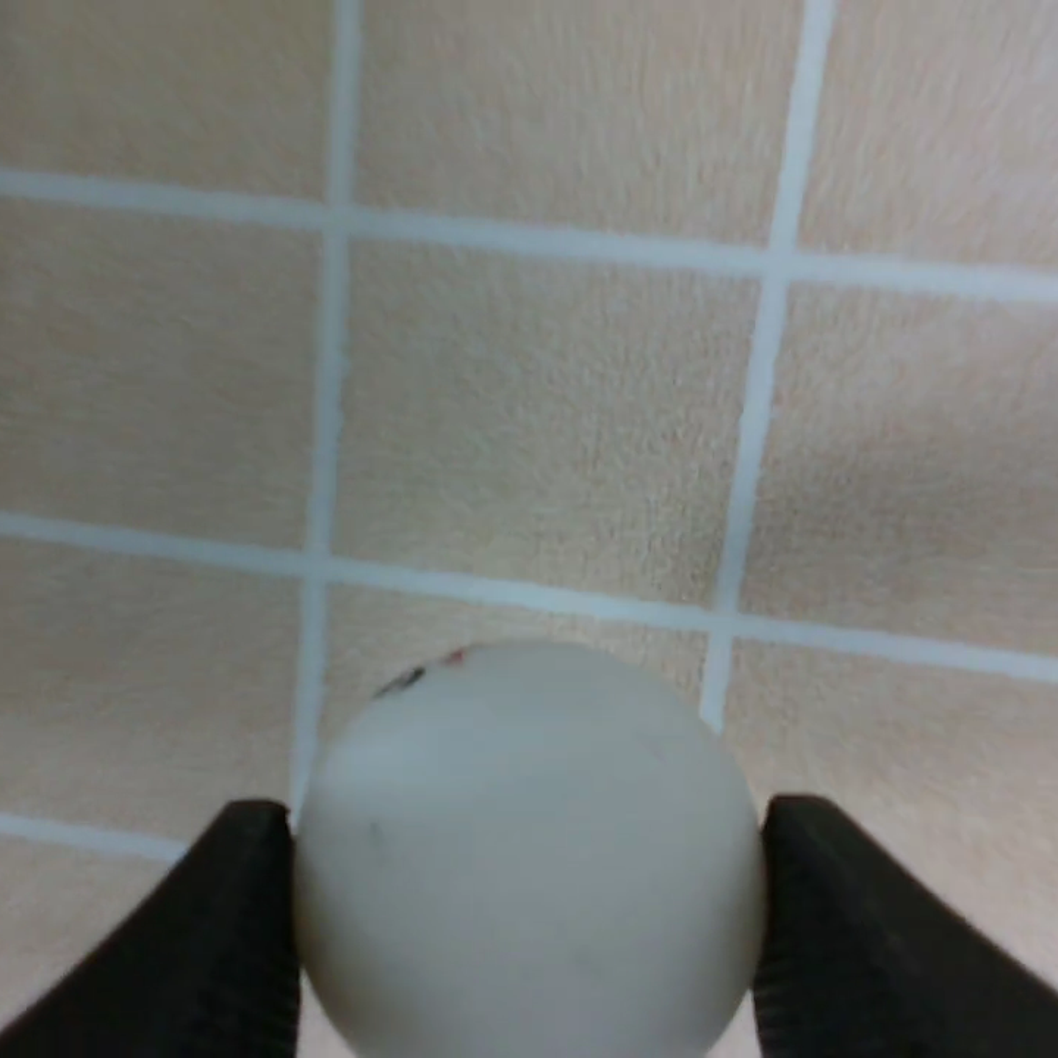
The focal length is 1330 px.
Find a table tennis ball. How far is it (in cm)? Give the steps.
Position in the image: (531, 850)
Endpoints: (296, 850), (760, 850)
Apparent size = 760 - 296 = 464 px
Physical size ≈ 3.6 cm
Distance = focal length * physical size / apparent size = 1330 * 3.6 / 464 = 10.3 cm
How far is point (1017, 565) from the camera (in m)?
0.139
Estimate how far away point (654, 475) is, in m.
0.143
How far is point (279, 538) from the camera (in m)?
0.151
